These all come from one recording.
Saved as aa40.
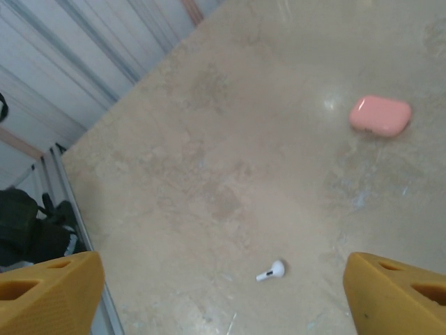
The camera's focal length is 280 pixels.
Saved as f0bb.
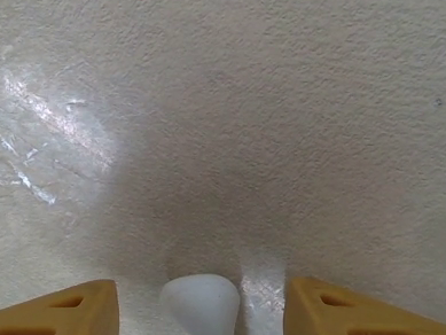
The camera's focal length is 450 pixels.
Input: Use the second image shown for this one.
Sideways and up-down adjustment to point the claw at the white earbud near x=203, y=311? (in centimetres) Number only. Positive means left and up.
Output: +0.0, -0.2
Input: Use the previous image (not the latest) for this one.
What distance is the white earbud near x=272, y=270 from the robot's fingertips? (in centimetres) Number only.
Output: 21.4
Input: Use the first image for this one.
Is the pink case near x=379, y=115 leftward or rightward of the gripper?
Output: right
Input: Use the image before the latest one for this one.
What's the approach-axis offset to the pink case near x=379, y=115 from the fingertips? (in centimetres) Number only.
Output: 23.3
